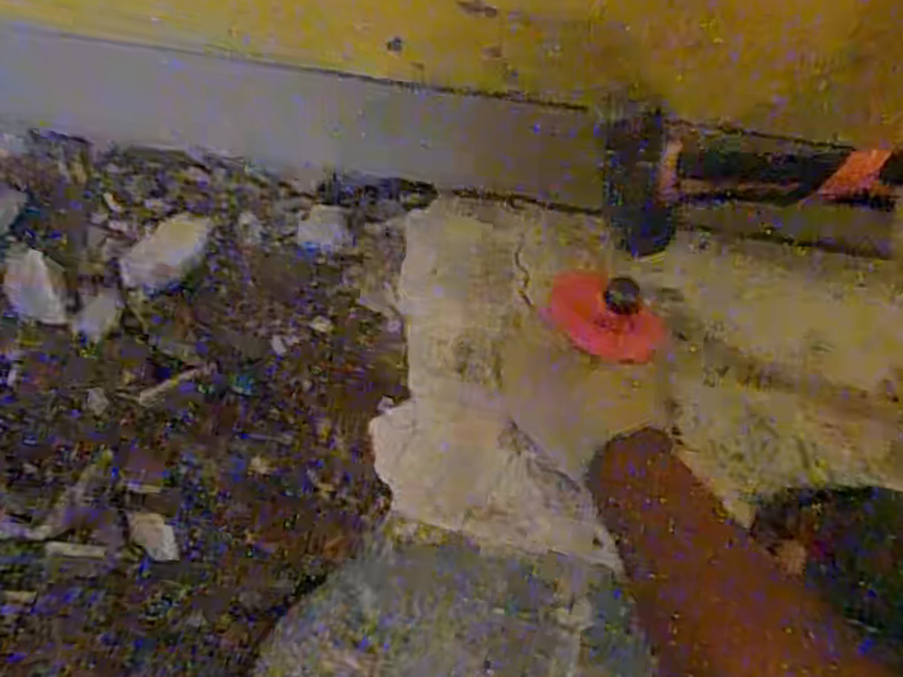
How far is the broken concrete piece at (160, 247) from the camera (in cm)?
72.3
